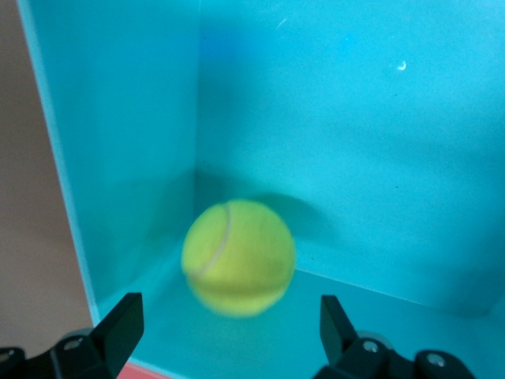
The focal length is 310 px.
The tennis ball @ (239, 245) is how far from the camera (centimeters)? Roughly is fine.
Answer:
17 centimeters
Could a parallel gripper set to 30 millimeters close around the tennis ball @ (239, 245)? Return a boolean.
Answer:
false
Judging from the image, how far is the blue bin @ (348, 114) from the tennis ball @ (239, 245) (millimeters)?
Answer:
94 millimeters
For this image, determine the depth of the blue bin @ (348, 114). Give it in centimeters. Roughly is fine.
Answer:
17 centimeters
